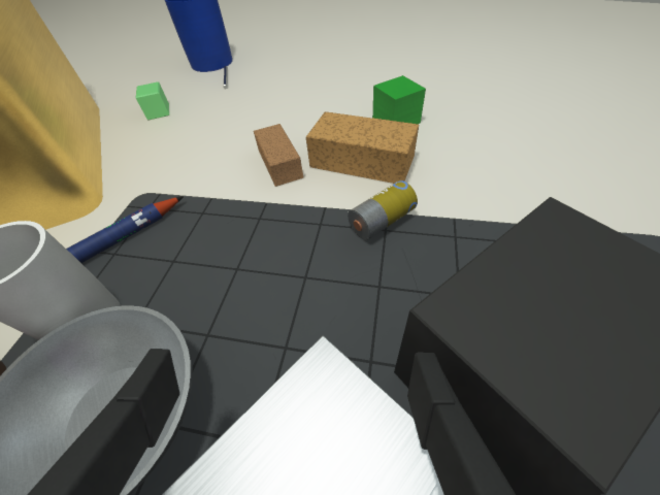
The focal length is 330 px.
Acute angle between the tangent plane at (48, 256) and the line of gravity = 1°
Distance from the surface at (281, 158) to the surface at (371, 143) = 8.0 cm
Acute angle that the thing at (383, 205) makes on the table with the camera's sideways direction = 38°
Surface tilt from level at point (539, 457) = 90°
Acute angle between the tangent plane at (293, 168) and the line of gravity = 0°
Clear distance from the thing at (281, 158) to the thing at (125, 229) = 7.9 cm
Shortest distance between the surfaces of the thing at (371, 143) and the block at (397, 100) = 3.2 cm
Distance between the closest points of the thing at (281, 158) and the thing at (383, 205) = 7.5 cm
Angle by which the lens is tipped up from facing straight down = 39°
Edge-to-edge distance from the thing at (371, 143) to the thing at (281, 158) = 1.1 cm
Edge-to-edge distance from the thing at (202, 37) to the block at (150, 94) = 9.3 cm
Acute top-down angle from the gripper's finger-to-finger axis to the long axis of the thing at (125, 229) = 43°
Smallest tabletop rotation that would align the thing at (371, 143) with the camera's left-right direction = 21°
